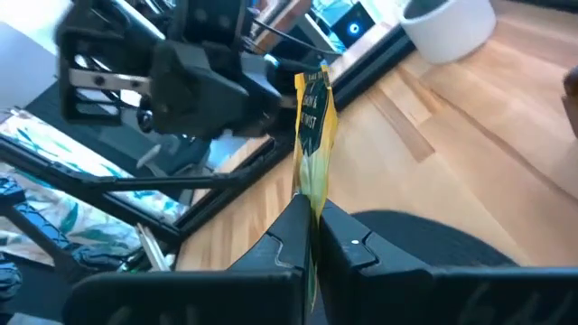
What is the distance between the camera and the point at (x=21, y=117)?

2.47 m

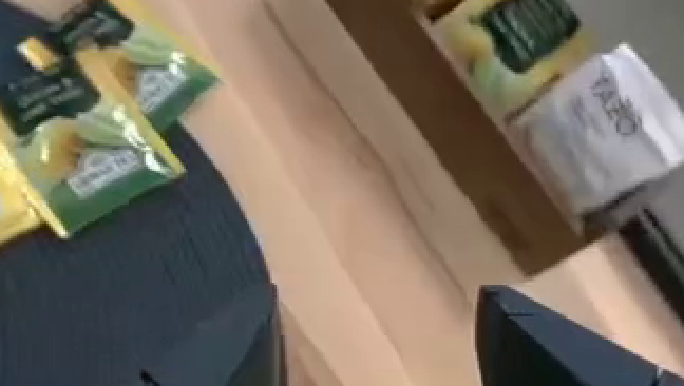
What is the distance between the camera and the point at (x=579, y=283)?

0.40 m

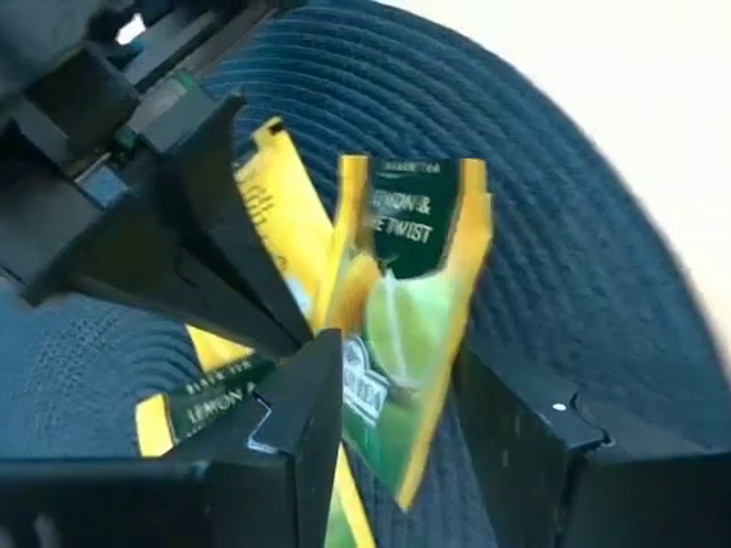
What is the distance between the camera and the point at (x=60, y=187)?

0.11 m

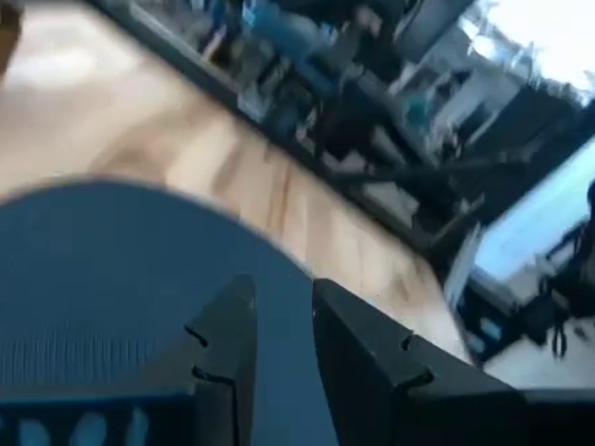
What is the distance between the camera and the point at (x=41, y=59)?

0.40 m

